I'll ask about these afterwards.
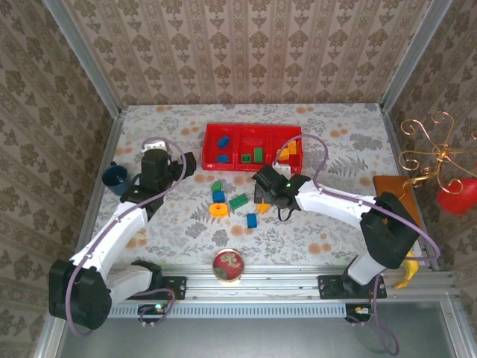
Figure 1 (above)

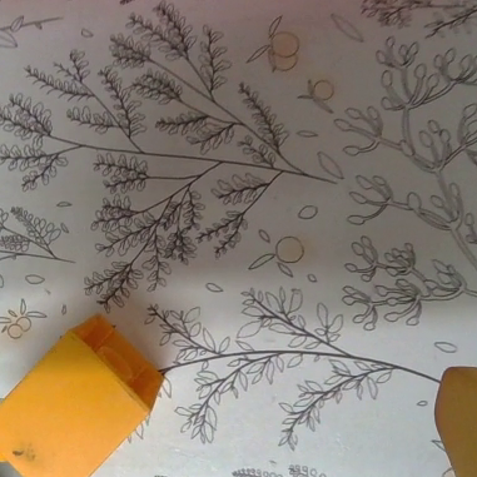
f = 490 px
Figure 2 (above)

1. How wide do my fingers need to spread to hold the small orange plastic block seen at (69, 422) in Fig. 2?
3.1 centimetres.
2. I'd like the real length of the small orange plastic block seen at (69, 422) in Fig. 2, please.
4.8 centimetres.
